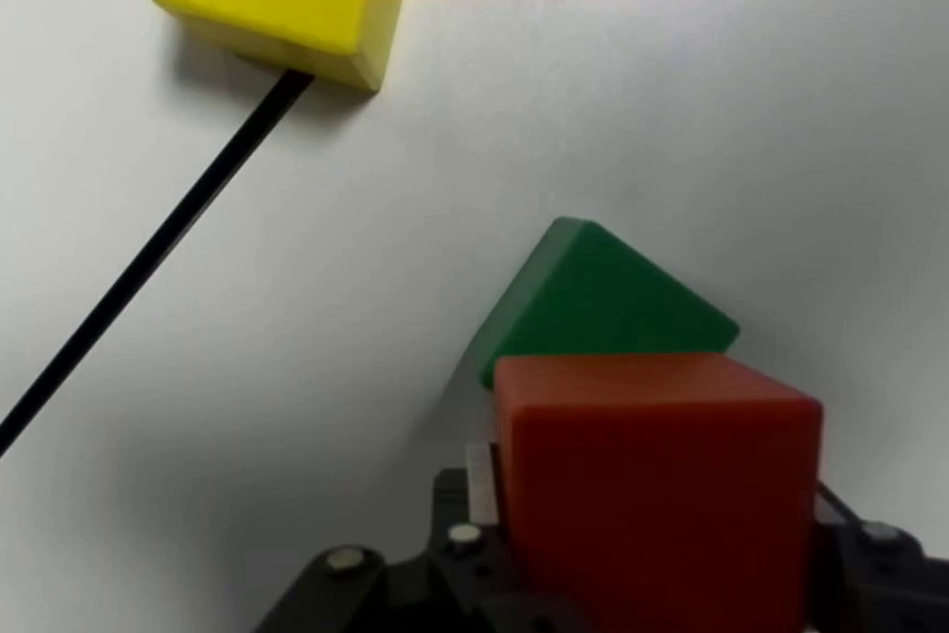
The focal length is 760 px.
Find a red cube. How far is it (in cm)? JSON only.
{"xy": [654, 519], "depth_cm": 13.1}
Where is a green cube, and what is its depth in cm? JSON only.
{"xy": [609, 296], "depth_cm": 18.9}
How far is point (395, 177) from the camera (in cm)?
23.0
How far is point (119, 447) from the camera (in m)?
0.249
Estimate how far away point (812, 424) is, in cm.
12.7
